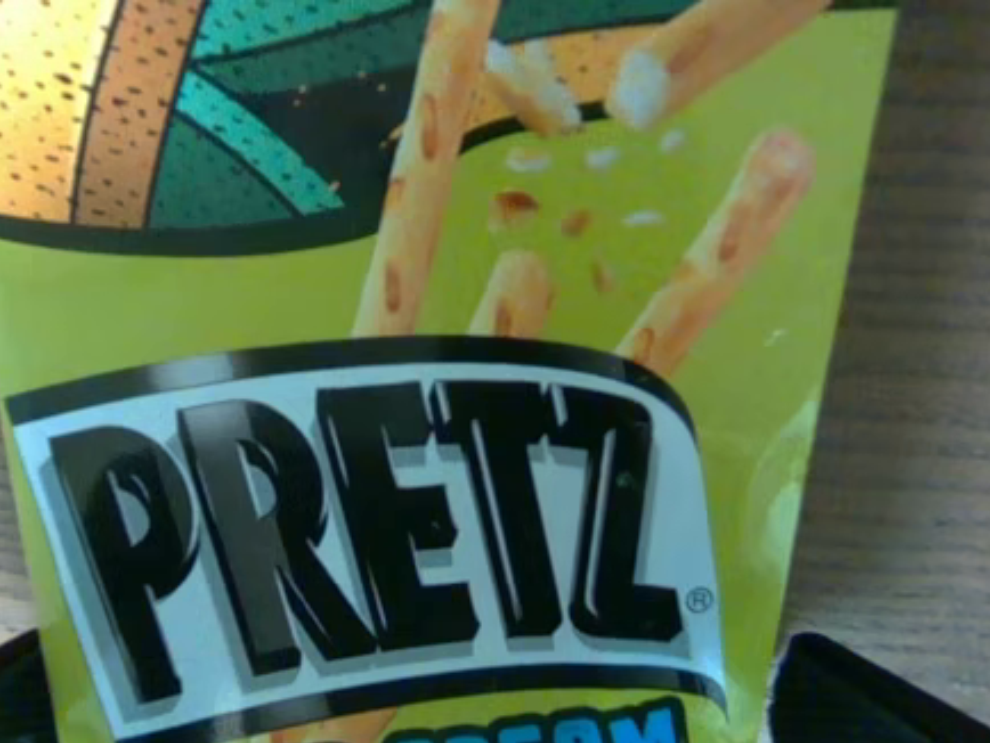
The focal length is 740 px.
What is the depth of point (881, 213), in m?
0.084
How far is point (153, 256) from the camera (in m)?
0.064
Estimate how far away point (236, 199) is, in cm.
6.2
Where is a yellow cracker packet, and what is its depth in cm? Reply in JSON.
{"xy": [411, 247], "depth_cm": 6.1}
